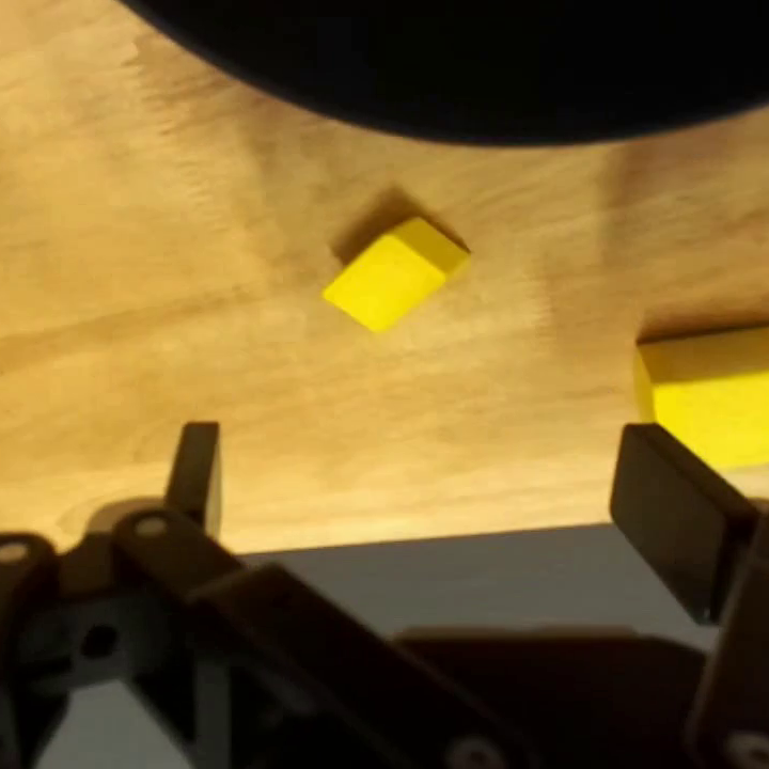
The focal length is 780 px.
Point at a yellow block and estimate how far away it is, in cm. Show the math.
Position in the image: (732, 388)
Edge pixels: (727, 332), (738, 465)
Apparent size = √((738 − 727)² + (465 − 332)²) = 133 px
Physical size ≈ 3.7 cm
Depth = focal length × physical size ÷ apparent size = 780 × 3.7 ÷ 133 = 21.7 cm
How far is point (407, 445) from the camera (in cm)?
28.5
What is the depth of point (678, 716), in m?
0.08
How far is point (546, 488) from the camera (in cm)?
29.3
